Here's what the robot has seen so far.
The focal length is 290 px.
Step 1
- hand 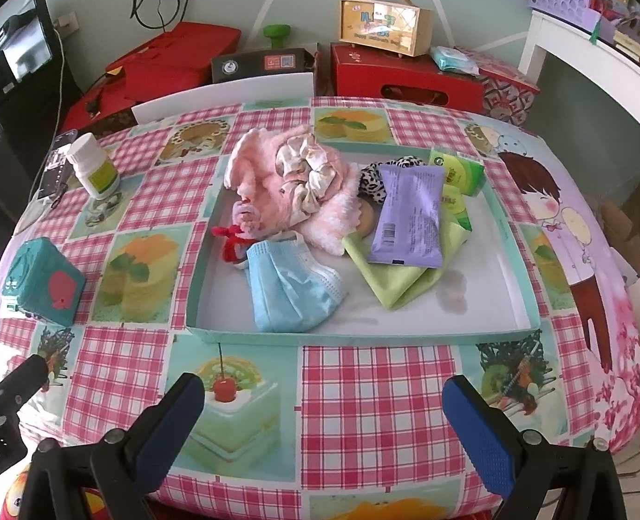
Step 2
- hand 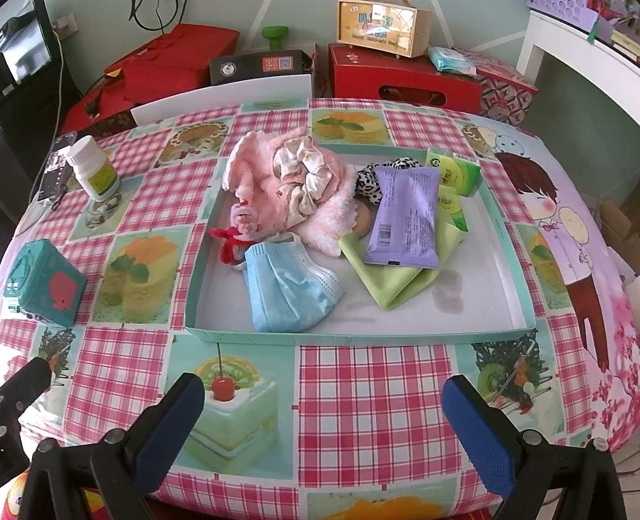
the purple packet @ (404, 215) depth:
0.24 m
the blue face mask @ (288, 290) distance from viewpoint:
0.22 m
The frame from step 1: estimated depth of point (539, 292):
0.23 m
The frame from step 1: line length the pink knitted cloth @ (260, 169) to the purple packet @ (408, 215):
0.15 m
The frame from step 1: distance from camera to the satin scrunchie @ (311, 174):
0.24 m
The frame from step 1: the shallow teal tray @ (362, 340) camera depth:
0.20 m
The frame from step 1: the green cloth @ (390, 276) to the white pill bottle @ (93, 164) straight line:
0.41 m
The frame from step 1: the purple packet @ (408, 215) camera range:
0.23 m
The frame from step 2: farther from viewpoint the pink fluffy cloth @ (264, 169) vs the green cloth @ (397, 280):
the pink fluffy cloth
